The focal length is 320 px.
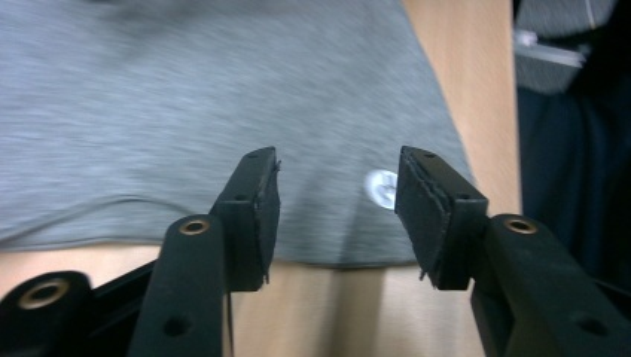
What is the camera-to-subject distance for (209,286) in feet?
0.184

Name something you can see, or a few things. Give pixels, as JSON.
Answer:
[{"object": "cloth", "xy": [223, 112]}]

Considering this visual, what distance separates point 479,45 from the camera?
8.25 inches

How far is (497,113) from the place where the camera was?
7.33 inches

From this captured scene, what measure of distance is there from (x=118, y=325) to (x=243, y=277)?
0.029m

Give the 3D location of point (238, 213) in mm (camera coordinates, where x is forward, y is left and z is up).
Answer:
(76, 18, -8)

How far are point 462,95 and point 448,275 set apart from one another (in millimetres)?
145

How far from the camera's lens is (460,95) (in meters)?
0.192

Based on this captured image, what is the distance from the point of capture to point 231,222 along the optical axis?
0.077 meters

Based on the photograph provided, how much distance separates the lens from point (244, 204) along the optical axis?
0.247 ft

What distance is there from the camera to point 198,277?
0.188 ft

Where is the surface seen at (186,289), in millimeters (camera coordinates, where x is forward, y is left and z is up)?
(55, 22, -19)

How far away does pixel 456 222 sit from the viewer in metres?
0.073
